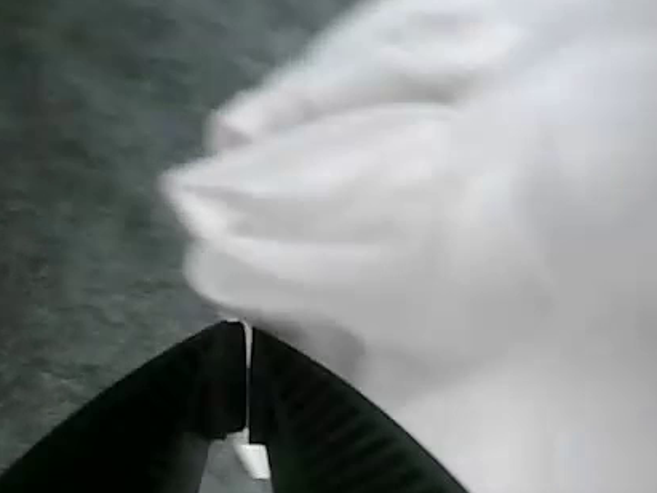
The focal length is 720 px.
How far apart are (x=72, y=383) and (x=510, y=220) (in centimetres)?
11.8

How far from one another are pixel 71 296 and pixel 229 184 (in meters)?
0.054

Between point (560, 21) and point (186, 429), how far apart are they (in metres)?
0.098

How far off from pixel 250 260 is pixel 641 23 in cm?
8.7

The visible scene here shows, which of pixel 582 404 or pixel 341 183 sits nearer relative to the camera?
pixel 341 183

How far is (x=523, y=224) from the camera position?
146 mm

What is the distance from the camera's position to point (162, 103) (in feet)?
0.473

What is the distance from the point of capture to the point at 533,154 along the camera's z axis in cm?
14.6

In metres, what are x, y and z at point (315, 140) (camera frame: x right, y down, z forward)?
(-0.002, -0.021, 0.139)

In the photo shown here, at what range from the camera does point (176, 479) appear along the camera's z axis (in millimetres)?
97

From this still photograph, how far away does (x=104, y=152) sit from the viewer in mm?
150

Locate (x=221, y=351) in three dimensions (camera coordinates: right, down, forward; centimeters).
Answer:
(-1.9, 1.8, 12.4)

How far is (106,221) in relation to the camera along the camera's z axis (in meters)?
0.159

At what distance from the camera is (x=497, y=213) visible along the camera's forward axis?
0.144m

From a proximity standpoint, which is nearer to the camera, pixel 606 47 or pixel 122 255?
pixel 606 47

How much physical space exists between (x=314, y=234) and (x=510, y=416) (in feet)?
0.221

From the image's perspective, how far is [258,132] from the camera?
5.70 inches

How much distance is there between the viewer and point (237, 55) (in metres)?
0.139

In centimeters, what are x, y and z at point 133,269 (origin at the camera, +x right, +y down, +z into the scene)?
(-4.6, 0.5, 16.7)

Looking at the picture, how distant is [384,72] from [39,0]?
0.219 ft
